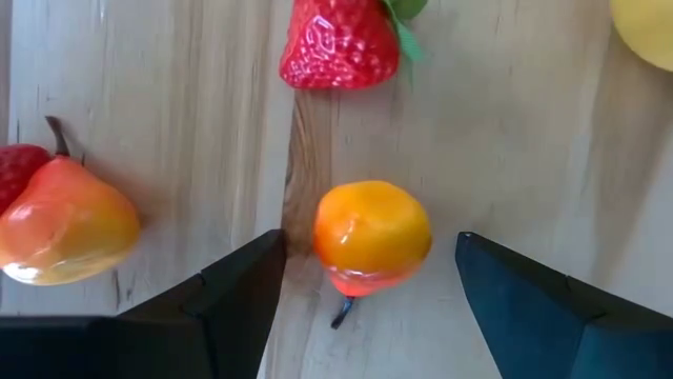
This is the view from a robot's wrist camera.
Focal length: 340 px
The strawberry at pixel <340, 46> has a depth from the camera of 75 mm.
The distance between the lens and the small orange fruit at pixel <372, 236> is 81 mm.
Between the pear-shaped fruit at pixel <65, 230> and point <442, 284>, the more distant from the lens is point <442, 284>.
